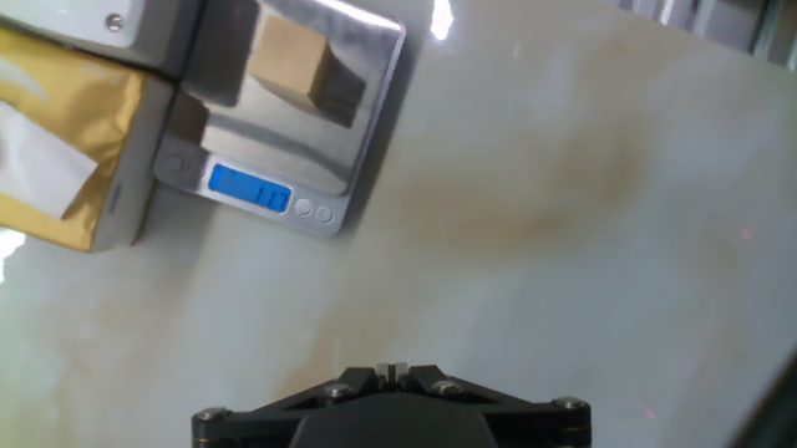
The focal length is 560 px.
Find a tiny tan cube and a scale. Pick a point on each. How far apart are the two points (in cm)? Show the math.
Tiny tan cube: pixel (292, 60), depth: about 26.7 cm
Scale: pixel (272, 163), depth: about 30.3 cm
Difference in the image plane: about 4.9 cm
Depth difference = 30.3 - 26.7 = 3.6 cm
Distance = sqrt(difference in the image plane^2 + depth difference^2) = sqrt(4.9^2 + 3.6^2) = 6.1 cm
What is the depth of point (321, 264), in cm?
31.6
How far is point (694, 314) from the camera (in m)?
0.323
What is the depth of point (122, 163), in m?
0.266
